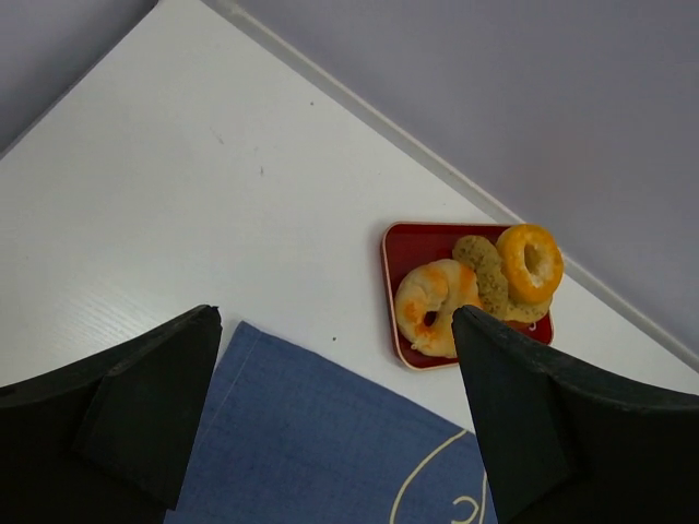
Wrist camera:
Checking: how far is pixel [636, 27] from my camera right now?
A) 35 centimetres
B) 70 centimetres
C) 50 centimetres
A

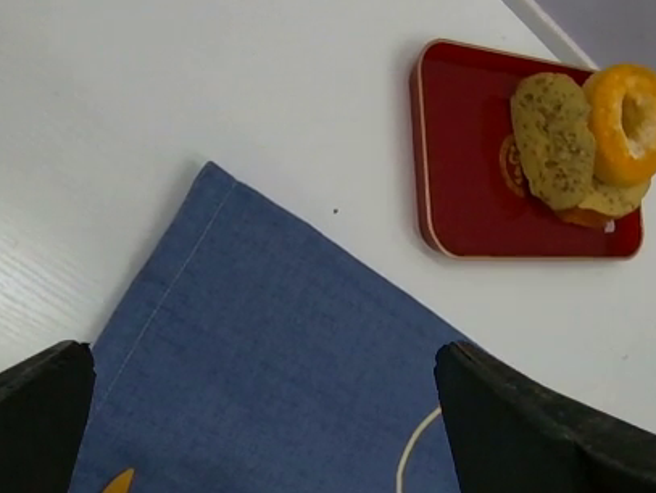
Checking: how far is pixel [118, 155] from my camera right now?
A) 20 centimetres
B) 37 centimetres
B

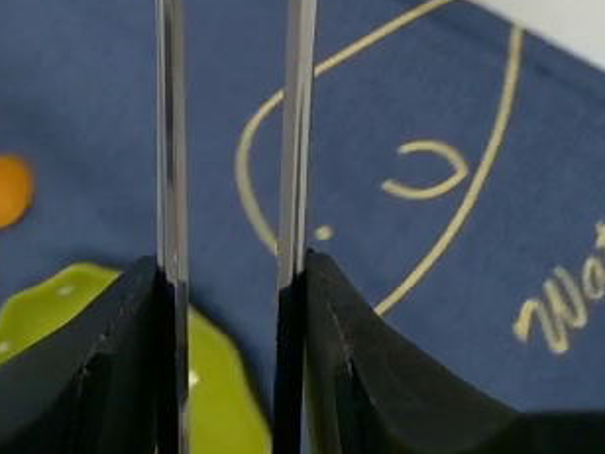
Checking: how far is pixel [578, 264] from my camera right now?
A) 34 centimetres
B) 14 centimetres
C) 22 centimetres
A

